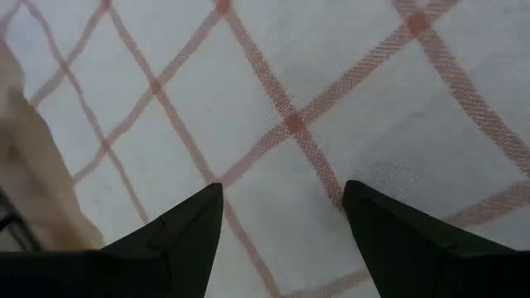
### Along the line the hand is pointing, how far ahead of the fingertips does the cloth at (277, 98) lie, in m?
About 0.02 m, forward only.

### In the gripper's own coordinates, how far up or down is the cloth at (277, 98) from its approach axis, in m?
Move the gripper 0.04 m up.

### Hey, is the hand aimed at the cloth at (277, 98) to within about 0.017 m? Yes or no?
No.

